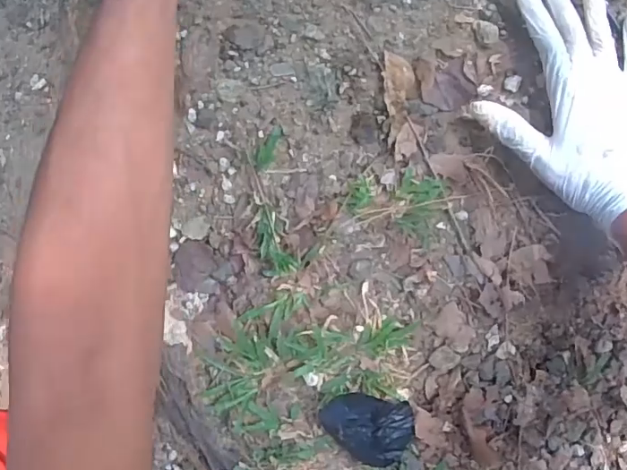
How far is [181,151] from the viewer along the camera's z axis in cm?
45.2

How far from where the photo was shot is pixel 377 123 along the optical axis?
1.399ft

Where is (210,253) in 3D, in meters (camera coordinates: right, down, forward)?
(-0.087, 0.015, 0.464)

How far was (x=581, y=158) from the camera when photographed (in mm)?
367

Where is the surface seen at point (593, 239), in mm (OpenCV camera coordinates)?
(238, -2, 427)

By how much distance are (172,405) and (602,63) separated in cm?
47.7

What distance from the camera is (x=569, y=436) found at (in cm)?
45.3

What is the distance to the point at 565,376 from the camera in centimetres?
44.4

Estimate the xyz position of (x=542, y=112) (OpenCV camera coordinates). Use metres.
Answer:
(0.181, -0.101, 0.403)

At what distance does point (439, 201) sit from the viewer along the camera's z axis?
43.4cm

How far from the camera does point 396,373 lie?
0.47 meters

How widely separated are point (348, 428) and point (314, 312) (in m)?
0.11

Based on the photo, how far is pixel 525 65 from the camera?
0.40 meters

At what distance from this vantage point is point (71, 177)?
0.813ft

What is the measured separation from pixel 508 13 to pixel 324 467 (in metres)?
0.43
